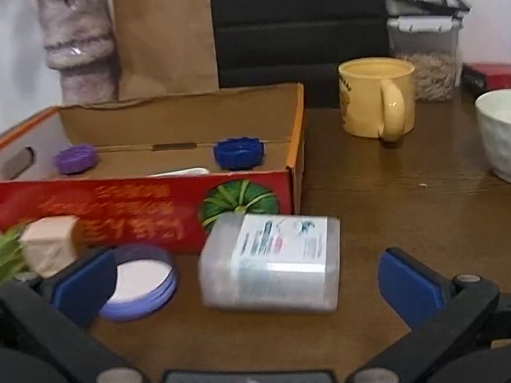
Compared with the yellow mug at (378, 105), does the blue-rimmed lid at (141, 281) need the focus ring turned more toward minimum focus? yes
If the beige cube at (50, 243) is ranked as more distant from the camera than the yellow mug at (378, 105), is that ranking wrong or correct? wrong
To remove the part of the red cardboard box at (132, 196) from the shot by discarding one half, left or right, which half goes? left
If the yellow mug at (378, 105) slid into the blue-rimmed lid at (141, 281), which way would the blue-rimmed lid at (141, 281) get knocked from the camera's view, right or left? left
